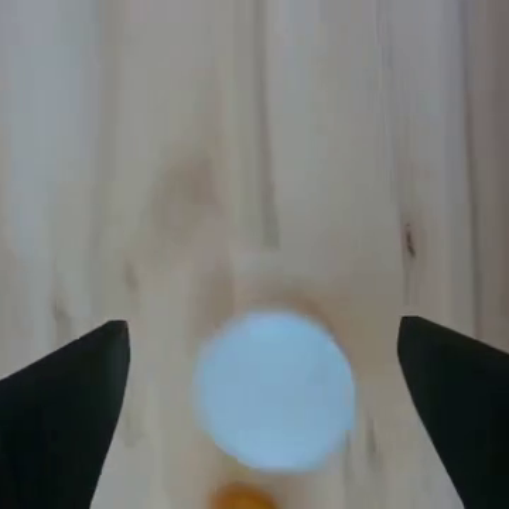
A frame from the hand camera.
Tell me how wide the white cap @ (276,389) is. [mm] Approximately 68 millimetres.
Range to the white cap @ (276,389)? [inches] I'd estimate 8 inches.
